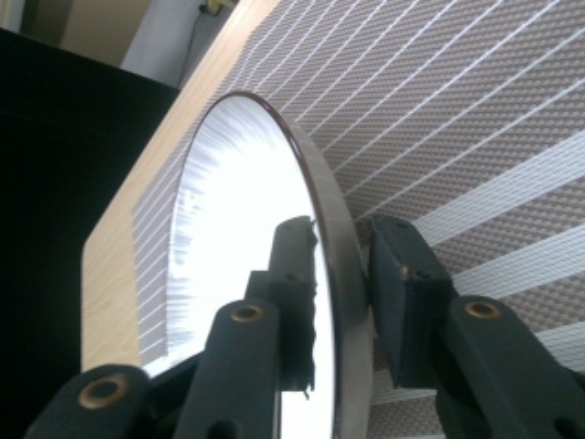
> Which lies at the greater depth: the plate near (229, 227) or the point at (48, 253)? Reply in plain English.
Of the two, the plate near (229, 227) and the point at (48, 253), the farther is the point at (48, 253).
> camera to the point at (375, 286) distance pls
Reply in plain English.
In camera coordinates, the point at (375, 286) has a depth of 9.2 centimetres.
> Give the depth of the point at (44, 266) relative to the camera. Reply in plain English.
The range from the camera to the point at (44, 266) is 114.4 centimetres.
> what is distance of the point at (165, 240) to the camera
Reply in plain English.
The point at (165, 240) is at a depth of 32.4 centimetres.
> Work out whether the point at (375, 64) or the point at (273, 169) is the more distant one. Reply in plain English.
For the point at (375, 64) versus the point at (273, 169), the deeper object is the point at (273, 169).
